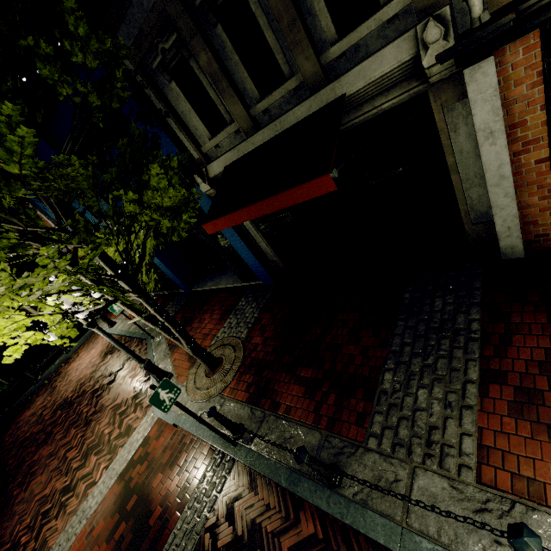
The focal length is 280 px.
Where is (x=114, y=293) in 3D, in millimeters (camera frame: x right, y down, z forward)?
(-1981, 217, 3381)

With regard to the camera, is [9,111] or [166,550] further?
[166,550]

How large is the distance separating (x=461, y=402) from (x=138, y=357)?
7089 mm

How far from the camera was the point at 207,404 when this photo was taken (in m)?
6.16

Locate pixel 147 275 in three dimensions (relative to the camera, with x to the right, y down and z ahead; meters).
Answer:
(-2.68, -0.01, 5.78)

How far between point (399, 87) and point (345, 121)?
880 mm

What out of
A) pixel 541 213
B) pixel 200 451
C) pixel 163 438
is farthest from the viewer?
pixel 163 438

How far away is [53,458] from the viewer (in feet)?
27.5

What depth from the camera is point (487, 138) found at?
366 cm

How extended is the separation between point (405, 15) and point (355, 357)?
197 inches

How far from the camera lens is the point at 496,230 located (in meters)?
4.45

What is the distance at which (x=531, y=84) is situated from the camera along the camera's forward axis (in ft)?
10.7

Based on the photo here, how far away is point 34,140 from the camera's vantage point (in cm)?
266

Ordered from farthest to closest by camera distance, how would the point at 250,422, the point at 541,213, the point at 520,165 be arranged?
1. the point at 250,422
2. the point at 541,213
3. the point at 520,165

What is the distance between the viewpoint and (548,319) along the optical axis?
3705 millimetres

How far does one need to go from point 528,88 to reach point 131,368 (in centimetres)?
1200

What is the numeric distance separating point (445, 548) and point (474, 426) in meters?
1.27

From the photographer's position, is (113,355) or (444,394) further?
(113,355)

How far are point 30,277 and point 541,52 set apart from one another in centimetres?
611

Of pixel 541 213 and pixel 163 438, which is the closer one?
pixel 541 213

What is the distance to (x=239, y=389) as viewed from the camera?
19.6ft

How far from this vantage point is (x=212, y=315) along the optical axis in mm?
9203

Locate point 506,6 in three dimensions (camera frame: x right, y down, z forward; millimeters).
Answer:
(2537, -2953, 3023)
